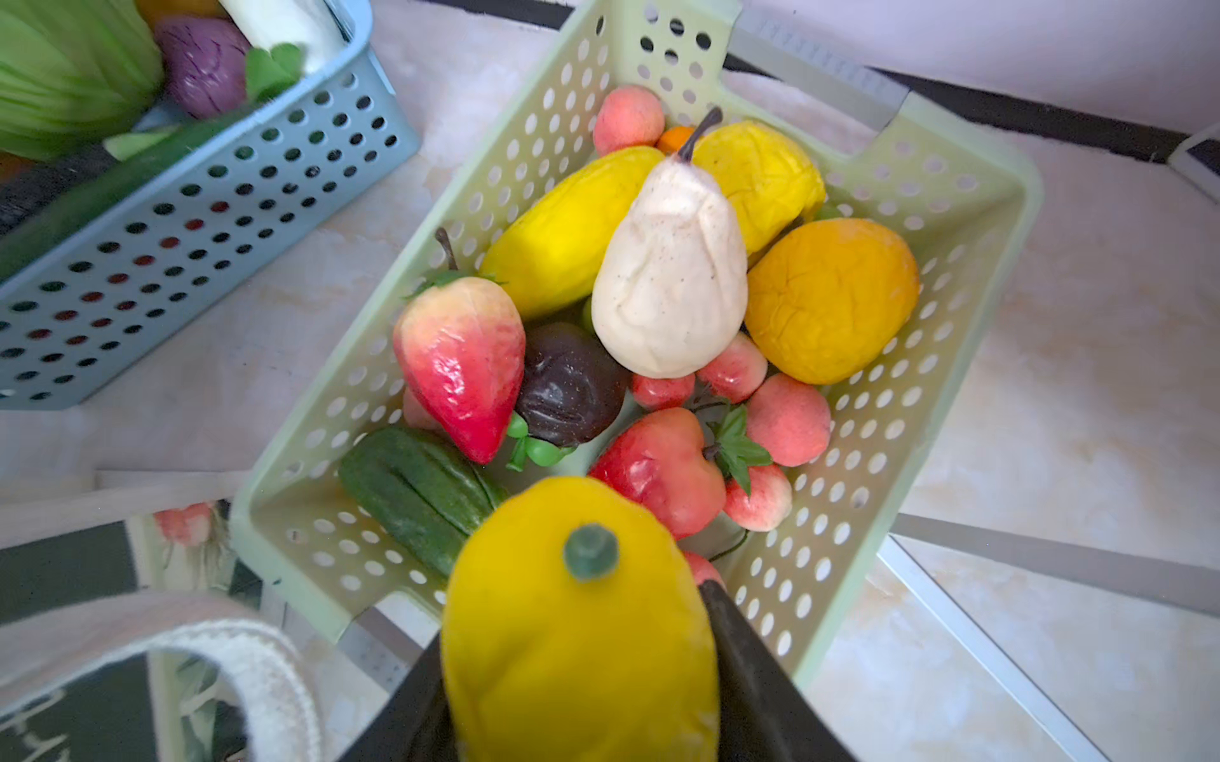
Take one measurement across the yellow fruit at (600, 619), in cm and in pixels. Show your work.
True size ≈ 4.4 cm
Edges: (442, 619), (708, 619)
Apparent size = 708 - 442 = 266 px
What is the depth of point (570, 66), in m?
0.207
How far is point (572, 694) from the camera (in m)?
0.060
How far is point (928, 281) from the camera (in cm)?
20.6
